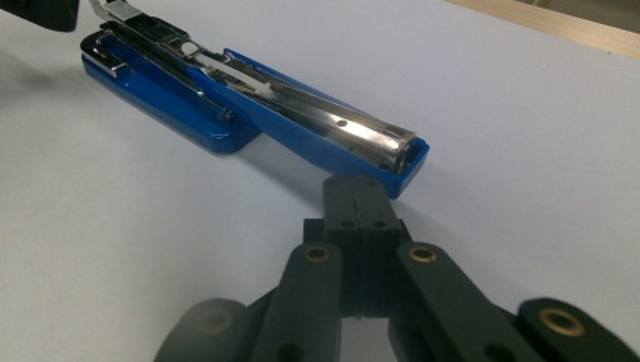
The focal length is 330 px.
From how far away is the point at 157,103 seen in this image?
0.17m

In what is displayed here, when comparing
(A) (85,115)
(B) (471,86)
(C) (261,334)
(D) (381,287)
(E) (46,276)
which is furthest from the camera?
(B) (471,86)

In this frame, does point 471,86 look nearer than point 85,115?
No

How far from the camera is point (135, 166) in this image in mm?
157

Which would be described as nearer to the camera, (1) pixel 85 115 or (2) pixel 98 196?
(2) pixel 98 196

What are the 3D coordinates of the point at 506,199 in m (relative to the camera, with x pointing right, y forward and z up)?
(0.084, 0.147, -0.009)

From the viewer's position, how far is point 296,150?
0.14 m

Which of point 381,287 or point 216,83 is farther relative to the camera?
point 216,83

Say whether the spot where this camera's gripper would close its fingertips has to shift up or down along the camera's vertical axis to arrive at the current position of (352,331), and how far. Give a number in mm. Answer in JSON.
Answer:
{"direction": "down", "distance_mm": 45}

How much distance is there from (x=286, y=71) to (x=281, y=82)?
6.6 centimetres

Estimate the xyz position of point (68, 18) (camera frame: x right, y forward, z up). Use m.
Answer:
(-0.133, 0.172, 0.086)

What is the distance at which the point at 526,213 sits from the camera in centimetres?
14.3

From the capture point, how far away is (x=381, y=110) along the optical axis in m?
0.18

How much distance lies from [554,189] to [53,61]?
0.30m

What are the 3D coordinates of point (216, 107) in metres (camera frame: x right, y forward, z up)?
(-0.049, 0.158, 0.035)

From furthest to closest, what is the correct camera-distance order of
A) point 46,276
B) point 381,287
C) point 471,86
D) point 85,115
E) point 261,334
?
point 471,86 > point 85,115 > point 46,276 > point 381,287 > point 261,334

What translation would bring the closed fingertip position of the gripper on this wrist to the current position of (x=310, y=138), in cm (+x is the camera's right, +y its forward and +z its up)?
(-1.2, 1.5, 2.3)

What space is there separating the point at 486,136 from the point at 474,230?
6.1 centimetres

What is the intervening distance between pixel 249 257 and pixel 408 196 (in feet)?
0.24

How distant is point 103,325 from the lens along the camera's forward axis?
11.2 cm

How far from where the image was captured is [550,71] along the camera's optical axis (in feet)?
0.69

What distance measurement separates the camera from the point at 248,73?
0.15 metres

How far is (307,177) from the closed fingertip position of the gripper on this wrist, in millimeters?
45

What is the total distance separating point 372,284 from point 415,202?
79mm

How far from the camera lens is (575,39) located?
27.9 cm

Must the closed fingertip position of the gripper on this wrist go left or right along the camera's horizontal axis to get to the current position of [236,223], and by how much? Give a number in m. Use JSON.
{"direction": "left", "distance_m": 0.044}

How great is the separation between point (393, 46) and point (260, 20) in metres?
0.10
